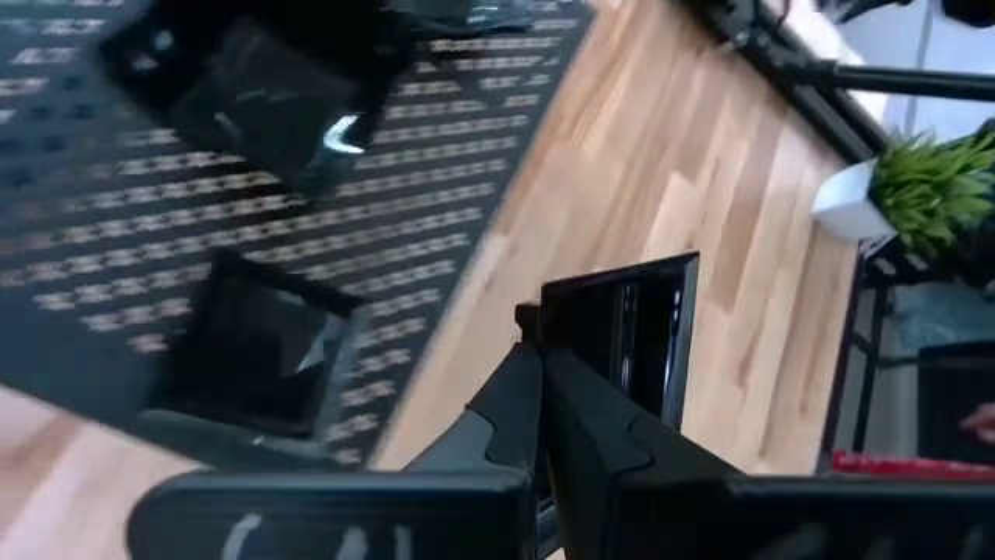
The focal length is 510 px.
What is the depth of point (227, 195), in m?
0.205
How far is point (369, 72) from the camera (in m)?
0.239
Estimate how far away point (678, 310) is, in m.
0.134
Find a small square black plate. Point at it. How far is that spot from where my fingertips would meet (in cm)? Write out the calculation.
Where the fingertips would meet: at (547, 372), depth ~ 11.0 cm
Small square black plate: at (260, 350), depth ~ 20.0 cm
Forward = object depth - fingertip depth = 20.0 - 11.0 = 9.0 cm
Right of the fingertips ~ -10.6 cm
Down from the fingertips ~ 0.7 cm
Straight-line distance = sqrt(forward**2 + right**2 + down**2) = sqrt(9.0**2 + (-10.6)**2 + 0.7**2) = 13.9 cm
